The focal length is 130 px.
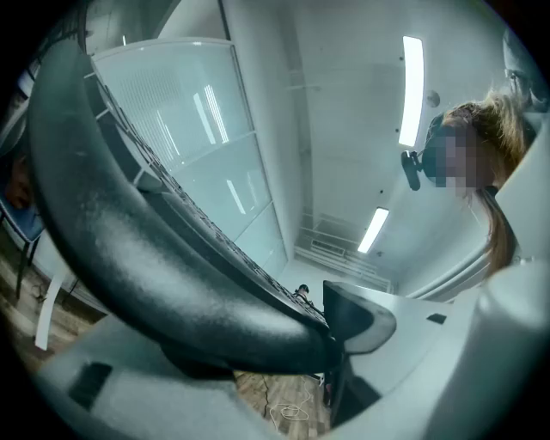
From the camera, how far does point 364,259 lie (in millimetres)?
2528

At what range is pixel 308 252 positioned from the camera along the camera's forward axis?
2.852m

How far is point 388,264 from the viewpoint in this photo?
2.134 meters

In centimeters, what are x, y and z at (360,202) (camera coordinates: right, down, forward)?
(121.0, -26.8, 171.1)

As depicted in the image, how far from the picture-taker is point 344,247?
269.0 centimetres

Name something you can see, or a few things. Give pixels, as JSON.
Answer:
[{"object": "keyboard", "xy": [155, 257]}]

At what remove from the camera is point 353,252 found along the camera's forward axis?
2630 mm

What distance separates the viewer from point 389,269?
2222 millimetres

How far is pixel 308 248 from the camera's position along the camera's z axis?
289.9cm

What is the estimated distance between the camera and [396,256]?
75.15 inches
